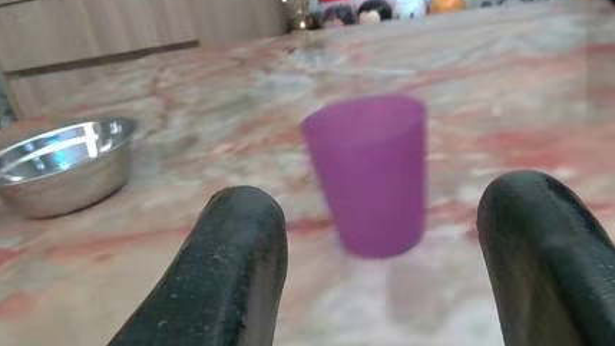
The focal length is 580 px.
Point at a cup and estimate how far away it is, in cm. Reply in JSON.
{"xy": [369, 175], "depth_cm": 31.7}
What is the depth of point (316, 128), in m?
0.345
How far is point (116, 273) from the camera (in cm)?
39.3
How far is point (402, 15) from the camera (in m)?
1.606
